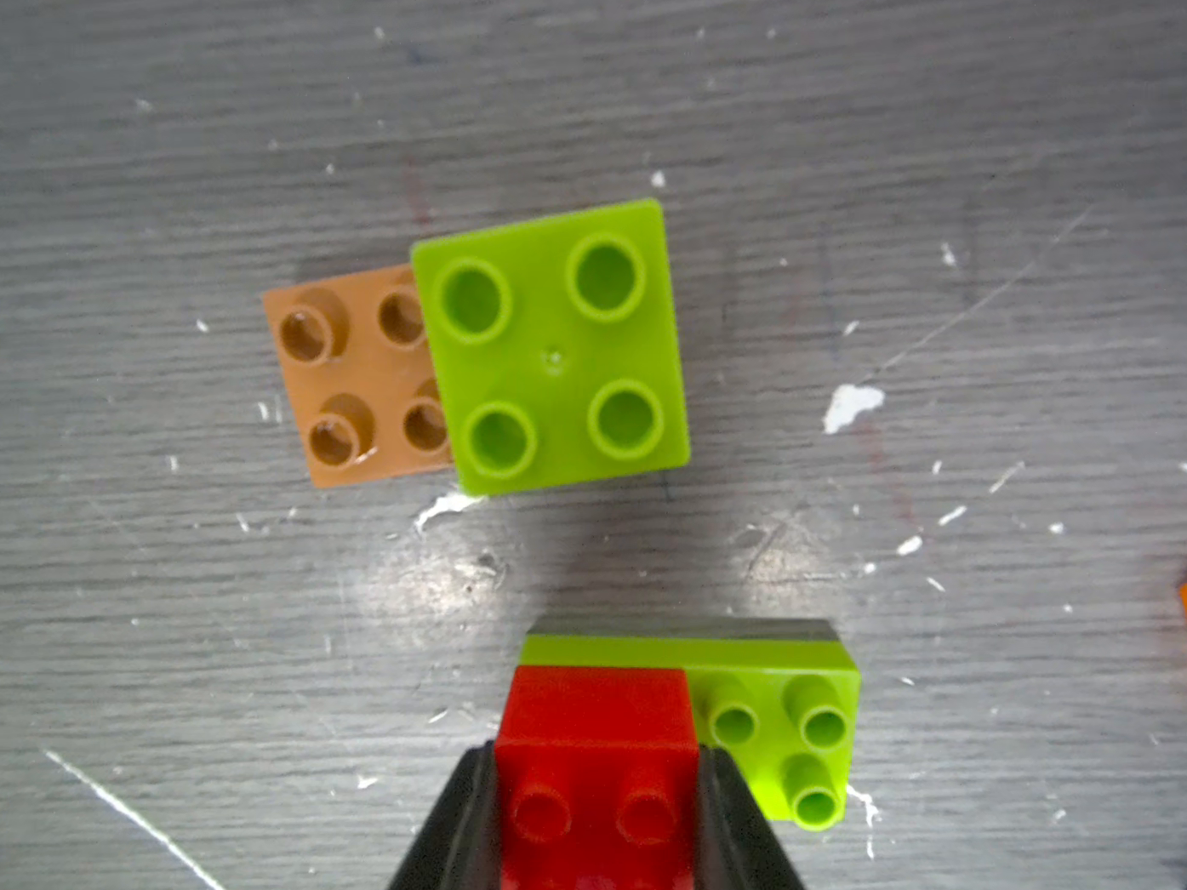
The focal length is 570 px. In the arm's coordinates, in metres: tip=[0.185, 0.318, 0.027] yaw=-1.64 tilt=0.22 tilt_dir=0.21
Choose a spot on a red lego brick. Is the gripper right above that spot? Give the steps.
Red lego brick: at (597, 733)
Where the gripper would land: (620, 775)
Error right in the picture: about -0.003 m
Error up in the picture: about 0.013 m
Picture right, in the arm's axes = (cos(yaw), sin(yaw)) = (cos(-1.64), sin(-1.64)) = (-0.069, -0.998)
Picture up, in the arm's axes = (-sin(yaw), cos(yaw)) = (0.998, -0.069)
Move = error right * picture right + error up * picture up = -0.003 * (-0.069, -0.998) + 0.013 * (0.998, -0.069) = (0.013, 0.002) m
Target = tip + move = (0.185, 0.318) + (0.013, 0.002) = (0.198, 0.320) m
Distance to move = sqrt(0.013^2 + 0.002^2) = 0.013 m
Lined up (within 0.02 m)? 0.013 < 0.02, so yes
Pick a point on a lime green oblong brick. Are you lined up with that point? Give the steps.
Lime green oblong brick: at (780, 713)
Where the gripper would land: (620, 775)
Error right in the picture: about 0.028 m
Error up in the picture: about 0.005 m
Picture right, in the arm's axes = (cos(yaw), sin(yaw)) = (cos(-1.64), sin(-1.64)) = (-0.069, -0.998)
Picture up, in the arm's axes = (-sin(yaw), cos(yaw)) = (0.998, -0.069)
Move = error right * picture right + error up * picture up = 0.028 * (-0.069, -0.998) + 0.005 * (0.998, -0.069) = (0.003, -0.028) m
Target = tip + move = (0.185, 0.318) + (0.003, -0.028) = (0.188, 0.290) m
Distance to move = sqrt(0.003^2 + (-0.028)^2) = 0.028 m
Lined up (within 0.02 m)? 0.028 >= 0.02, so no
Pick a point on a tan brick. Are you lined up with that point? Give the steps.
Tan brick: at (350, 379)
Where the gripper would land: (620, 775)
Error right in the picture: about -0.043 m
Error up in the picture: about 0.060 m
Picture right, in the arm's axes = (cos(yaw), sin(yaw)) = (cos(-1.64), sin(-1.64)) = (-0.069, -0.998)
Picture up, in the arm's axes = (-sin(yaw), cos(yaw)) = (0.998, -0.069)
Move = error right * picture right + error up * picture up = -0.043 * (-0.069, -0.998) + 0.060 * (0.998, -0.069) = (0.063, 0.039) m
Target = tip + move = (0.185, 0.318) + (0.063, 0.039) = (0.248, 0.357) m
Distance to move = sqrt(0.063^2 + 0.039^2) = 0.074 m
Lined up (within 0.02 m)? 0.074 >= 0.02, so no
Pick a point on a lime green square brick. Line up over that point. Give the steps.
Lime green square brick: at (550, 347)
Where the gripper would land: (620, 775)
Error right in the picture: about -0.008 m
Error up in the picture: about 0.067 m
Picture right, in the arm's axes = (cos(yaw), sin(yaw)) = (cos(-1.64), sin(-1.64)) = (-0.069, -0.998)
Picture up, in the arm's axes = (-sin(yaw), cos(yaw)) = (0.998, -0.069)
Move = error right * picture right + error up * picture up = -0.008 * (-0.069, -0.998) + 0.067 * (0.998, -0.069) = (0.067, 0.003) m
Target = tip + move = (0.185, 0.318) + (0.067, 0.003) = (0.252, 0.321) m
Distance to move = sqrt(0.067^2 + 0.003^2) = 0.067 m
Lined up already (within 0.02 m)? 0.067 >= 0.02, so no
